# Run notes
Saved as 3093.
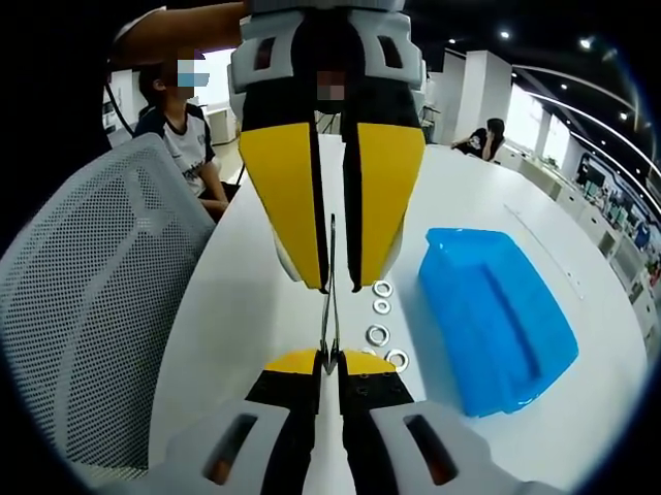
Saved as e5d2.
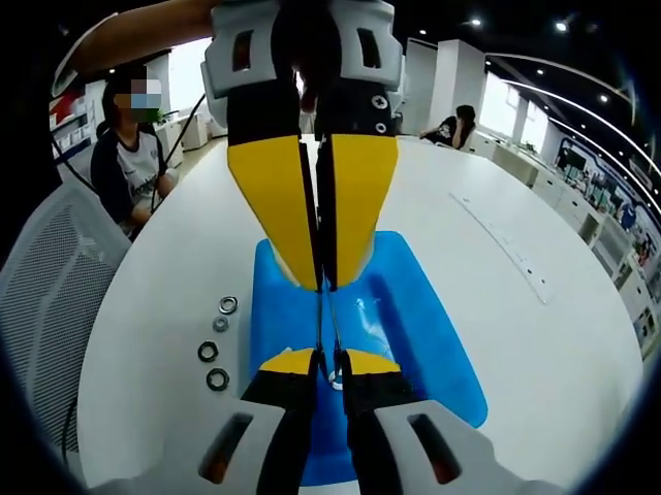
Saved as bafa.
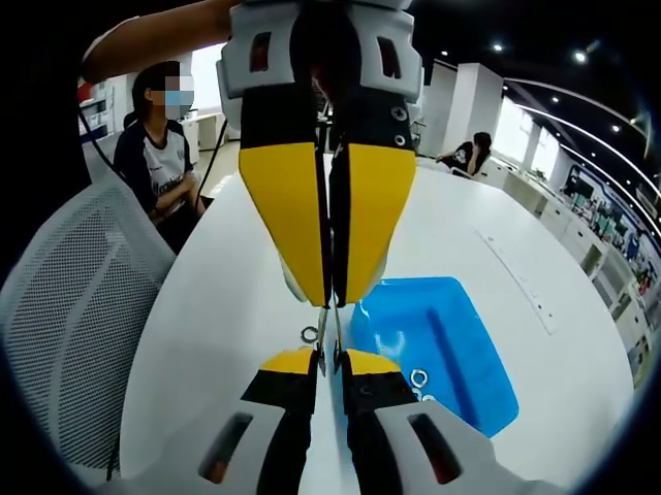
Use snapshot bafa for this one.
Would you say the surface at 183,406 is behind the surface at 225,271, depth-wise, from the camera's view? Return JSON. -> {"answer": false}
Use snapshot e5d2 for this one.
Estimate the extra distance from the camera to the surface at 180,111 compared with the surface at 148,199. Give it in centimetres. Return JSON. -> {"answer_cm": 241.4}
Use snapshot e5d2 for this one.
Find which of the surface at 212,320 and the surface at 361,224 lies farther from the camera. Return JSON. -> {"answer": "surface at 212,320"}
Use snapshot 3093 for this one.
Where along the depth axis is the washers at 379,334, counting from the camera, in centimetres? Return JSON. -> {"answer_cm": 16.1}
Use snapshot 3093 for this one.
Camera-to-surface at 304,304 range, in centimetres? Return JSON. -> {"answer_cm": 18.0}
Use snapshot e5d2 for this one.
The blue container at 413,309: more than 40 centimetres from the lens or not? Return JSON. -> {"answer": false}
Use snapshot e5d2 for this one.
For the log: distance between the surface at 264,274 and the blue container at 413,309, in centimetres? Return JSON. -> {"answer_cm": 11.6}
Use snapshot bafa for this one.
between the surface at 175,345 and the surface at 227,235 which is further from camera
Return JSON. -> {"answer": "surface at 227,235"}
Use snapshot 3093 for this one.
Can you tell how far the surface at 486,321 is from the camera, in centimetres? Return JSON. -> {"answer_cm": 16.6}
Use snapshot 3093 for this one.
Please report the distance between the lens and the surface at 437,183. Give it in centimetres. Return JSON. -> {"answer_cm": 42.0}
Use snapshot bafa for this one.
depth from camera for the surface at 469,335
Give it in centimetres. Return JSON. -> {"answer_cm": 17.3}
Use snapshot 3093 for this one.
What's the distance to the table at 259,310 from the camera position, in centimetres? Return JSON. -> {"answer_cm": 17.1}
